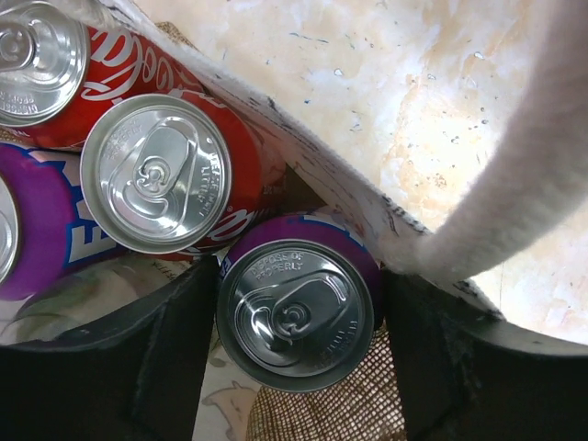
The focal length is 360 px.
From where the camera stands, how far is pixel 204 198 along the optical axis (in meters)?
0.121

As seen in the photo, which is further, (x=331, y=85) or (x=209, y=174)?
(x=331, y=85)

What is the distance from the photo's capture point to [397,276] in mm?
118

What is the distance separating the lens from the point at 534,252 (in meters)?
0.221

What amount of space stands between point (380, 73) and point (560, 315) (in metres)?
0.189

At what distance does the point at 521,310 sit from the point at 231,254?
0.198m

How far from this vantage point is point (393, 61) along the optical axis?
0.219 m

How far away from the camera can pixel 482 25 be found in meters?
0.212

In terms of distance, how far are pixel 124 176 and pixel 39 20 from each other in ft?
0.195

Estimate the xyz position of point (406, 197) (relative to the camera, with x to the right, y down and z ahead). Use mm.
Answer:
(68, -14, 225)

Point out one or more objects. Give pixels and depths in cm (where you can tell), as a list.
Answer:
- canvas bag (308, 161)
- marbled table (413, 74): 21.8 cm
- upright purple can (299, 317): 11.4 cm
- red can (157, 175): 12.0 cm

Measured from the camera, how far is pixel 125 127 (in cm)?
12.0

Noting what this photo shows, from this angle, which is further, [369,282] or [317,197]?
[317,197]

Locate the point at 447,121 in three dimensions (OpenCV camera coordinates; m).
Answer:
(0.091, -0.061, 0.219)

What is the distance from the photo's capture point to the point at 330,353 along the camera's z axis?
0.116m

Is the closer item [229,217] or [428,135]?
[229,217]

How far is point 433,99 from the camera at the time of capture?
0.219m

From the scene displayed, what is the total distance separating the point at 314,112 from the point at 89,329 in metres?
0.185
